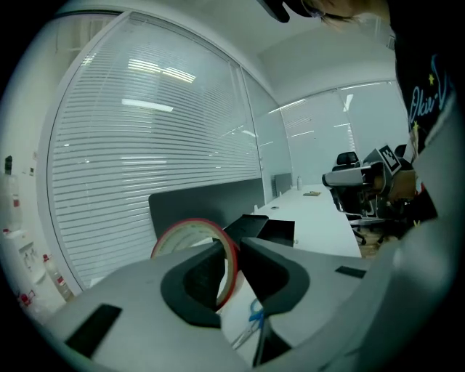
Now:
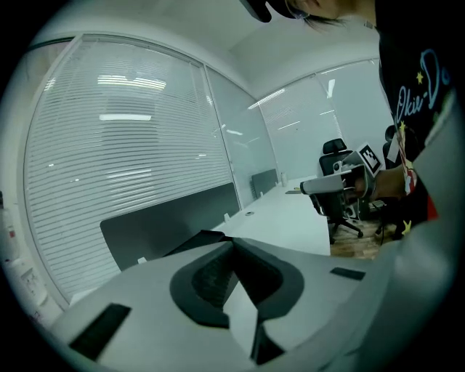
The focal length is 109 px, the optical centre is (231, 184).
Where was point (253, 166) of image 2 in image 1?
[274, 167]
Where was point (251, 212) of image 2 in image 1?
[275, 207]
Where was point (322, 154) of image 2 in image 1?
[336, 164]
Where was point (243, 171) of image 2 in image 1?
[267, 169]
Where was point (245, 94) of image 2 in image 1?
[271, 99]
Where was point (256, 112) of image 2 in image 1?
[277, 117]
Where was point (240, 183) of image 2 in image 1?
[265, 180]
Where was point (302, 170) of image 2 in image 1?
[316, 177]
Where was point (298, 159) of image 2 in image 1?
[312, 166]
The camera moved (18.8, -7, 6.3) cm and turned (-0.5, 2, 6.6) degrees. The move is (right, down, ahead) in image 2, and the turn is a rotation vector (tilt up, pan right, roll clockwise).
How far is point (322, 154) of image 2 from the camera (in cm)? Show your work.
Match in image 1: (336, 164)
Lens distortion: too large to triangulate
Estimated depth ≈ 132.6 cm
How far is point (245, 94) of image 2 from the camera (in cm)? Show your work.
Match in image 1: (271, 99)
Lens distortion: too large to triangulate
Estimated depth ≈ 143.7 cm
